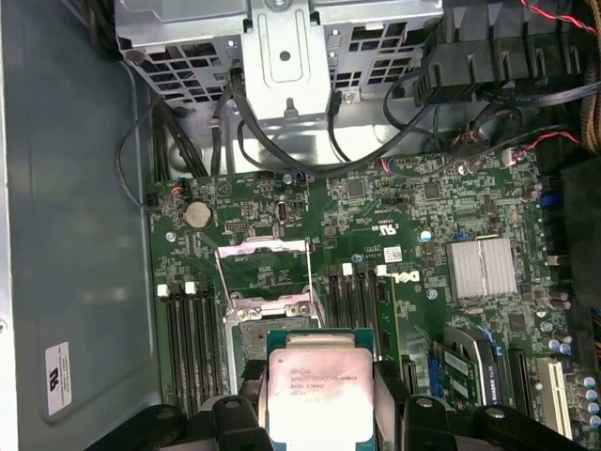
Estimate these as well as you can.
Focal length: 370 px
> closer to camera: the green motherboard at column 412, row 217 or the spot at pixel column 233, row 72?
The spot at pixel column 233, row 72 is in front.
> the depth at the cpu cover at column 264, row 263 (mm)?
Depth: 285 millimetres.
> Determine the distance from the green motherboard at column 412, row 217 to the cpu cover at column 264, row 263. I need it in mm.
I'd say 119 millimetres.
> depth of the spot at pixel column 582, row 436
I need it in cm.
Depth: 27.2 centimetres.
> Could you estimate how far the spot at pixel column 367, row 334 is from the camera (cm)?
Around 15.9 centimetres.
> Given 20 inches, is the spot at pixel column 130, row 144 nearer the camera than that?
Yes
